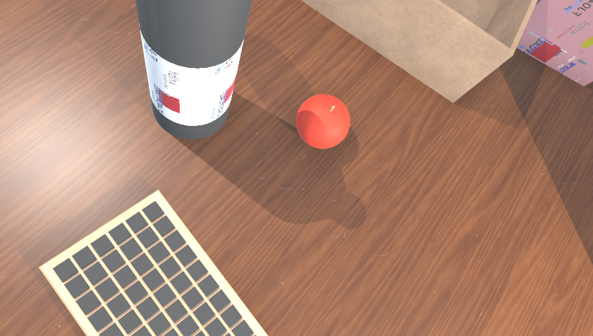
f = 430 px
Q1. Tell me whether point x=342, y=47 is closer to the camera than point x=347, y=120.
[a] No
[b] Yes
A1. a

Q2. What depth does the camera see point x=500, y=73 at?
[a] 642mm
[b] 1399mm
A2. a

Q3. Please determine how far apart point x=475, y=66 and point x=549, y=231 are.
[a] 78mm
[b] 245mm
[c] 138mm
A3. b

